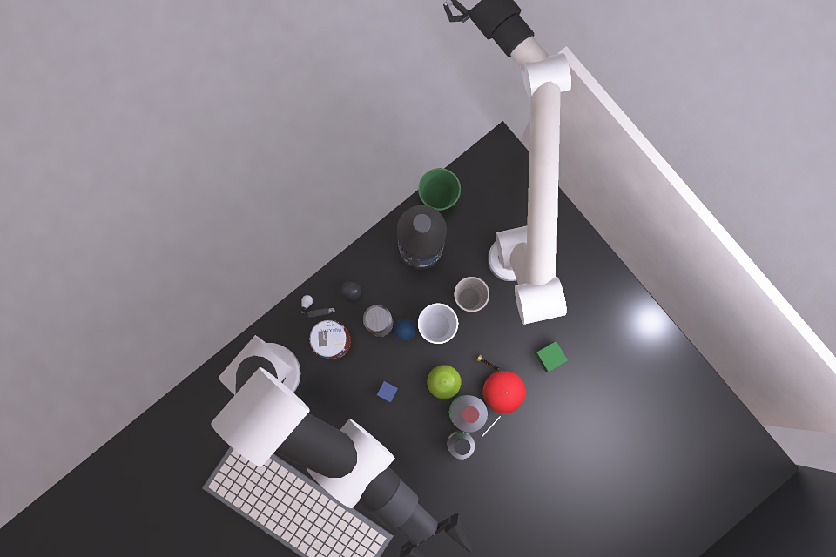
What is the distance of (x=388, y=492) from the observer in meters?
1.515

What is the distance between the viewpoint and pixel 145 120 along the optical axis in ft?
9.168

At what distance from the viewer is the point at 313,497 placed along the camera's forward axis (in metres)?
1.952

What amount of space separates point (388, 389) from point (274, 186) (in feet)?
3.272

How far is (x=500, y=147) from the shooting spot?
6.700 feet

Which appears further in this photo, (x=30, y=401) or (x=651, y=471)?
(x=30, y=401)

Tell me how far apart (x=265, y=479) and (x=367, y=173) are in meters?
1.075

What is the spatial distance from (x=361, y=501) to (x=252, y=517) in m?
0.501

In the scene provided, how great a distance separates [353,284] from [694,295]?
0.780 meters

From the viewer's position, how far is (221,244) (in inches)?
108.63

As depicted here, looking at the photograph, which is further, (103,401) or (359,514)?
(103,401)

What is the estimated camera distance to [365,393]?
6.528 ft

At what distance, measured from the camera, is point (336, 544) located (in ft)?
6.374

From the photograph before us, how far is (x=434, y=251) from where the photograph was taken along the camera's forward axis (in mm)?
1796

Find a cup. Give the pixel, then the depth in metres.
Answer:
(439, 189), 2.029 metres

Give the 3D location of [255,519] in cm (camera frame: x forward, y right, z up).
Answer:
(194.7, -31.2, -46.2)

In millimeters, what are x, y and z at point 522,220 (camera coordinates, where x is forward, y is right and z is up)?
(2027, 210, 116)

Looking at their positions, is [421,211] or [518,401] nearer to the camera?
[421,211]
